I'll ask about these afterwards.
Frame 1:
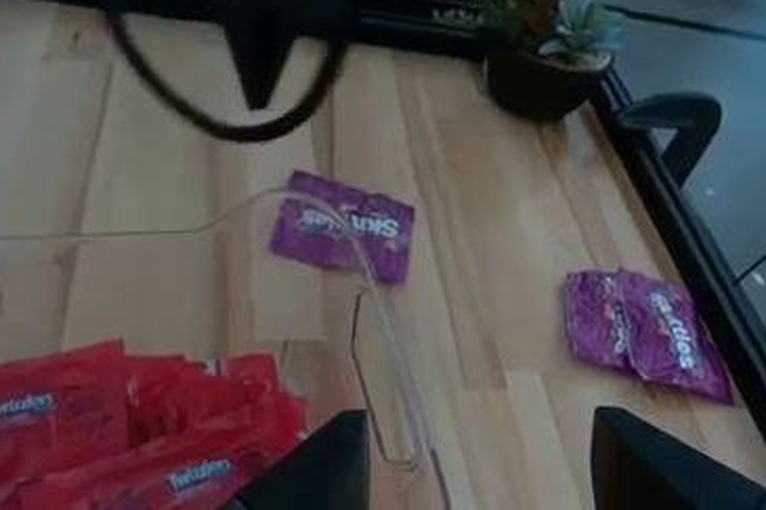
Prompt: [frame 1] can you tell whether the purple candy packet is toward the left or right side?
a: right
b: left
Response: a

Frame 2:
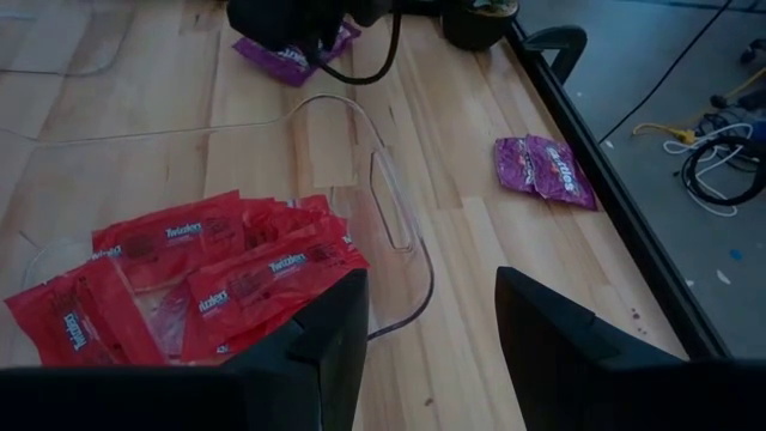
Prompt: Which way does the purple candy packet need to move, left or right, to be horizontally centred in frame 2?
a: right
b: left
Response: b

